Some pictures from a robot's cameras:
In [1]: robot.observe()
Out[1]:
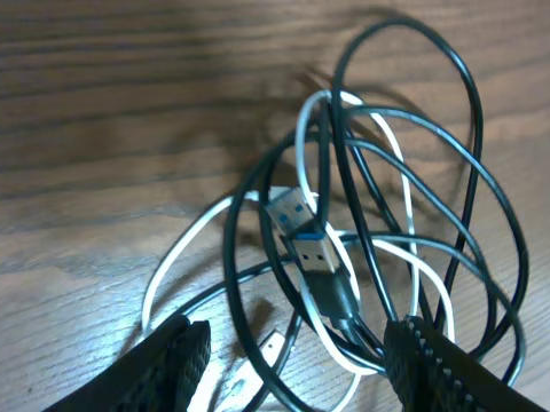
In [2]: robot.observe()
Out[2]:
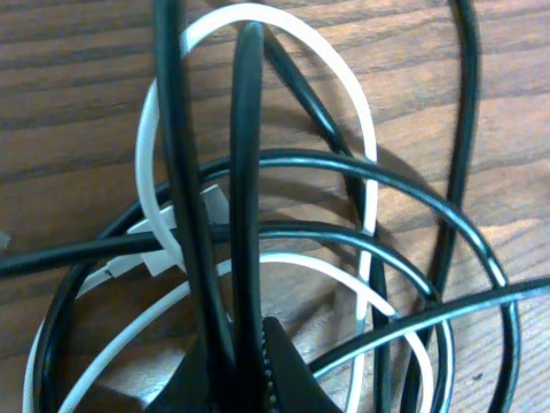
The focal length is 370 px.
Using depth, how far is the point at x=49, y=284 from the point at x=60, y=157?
3.1 cm.
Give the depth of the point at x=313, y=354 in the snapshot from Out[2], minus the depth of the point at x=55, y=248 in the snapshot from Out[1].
-3.3 cm.
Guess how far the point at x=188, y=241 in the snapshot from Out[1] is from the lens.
16.4 cm.
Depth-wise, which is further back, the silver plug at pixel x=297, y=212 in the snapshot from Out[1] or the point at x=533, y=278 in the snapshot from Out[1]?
The point at x=533, y=278 in the snapshot from Out[1].
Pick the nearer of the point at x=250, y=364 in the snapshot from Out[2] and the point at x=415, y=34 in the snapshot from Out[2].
The point at x=250, y=364 in the snapshot from Out[2].
